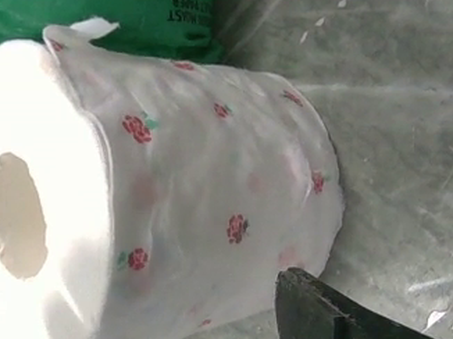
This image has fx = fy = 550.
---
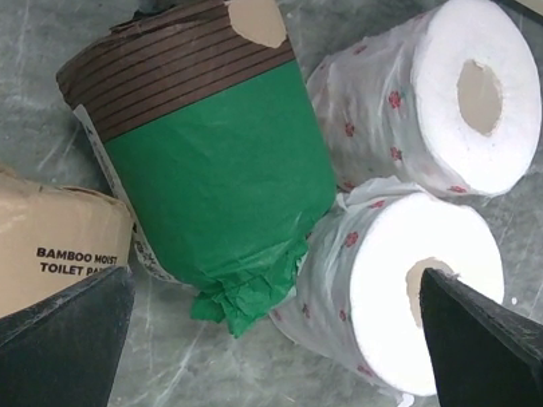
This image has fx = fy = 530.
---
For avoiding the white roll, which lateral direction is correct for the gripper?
left
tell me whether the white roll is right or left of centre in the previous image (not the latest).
left
